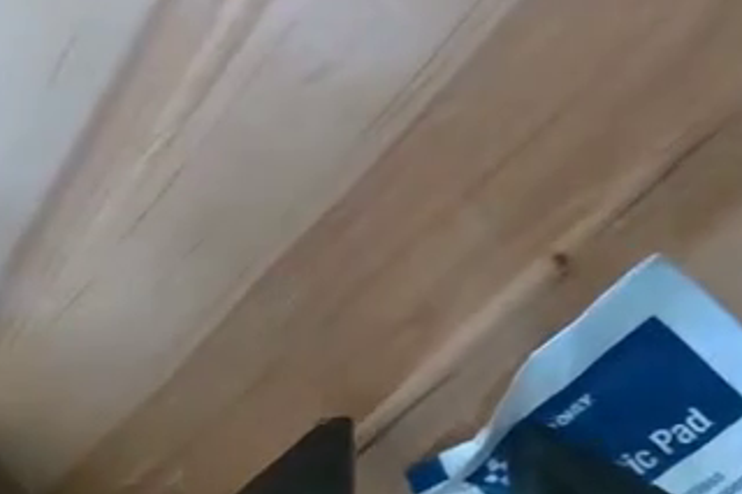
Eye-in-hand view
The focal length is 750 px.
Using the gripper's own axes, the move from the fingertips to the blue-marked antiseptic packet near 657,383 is 1.2 in right, 0.5 in up and 0.1 in forward.
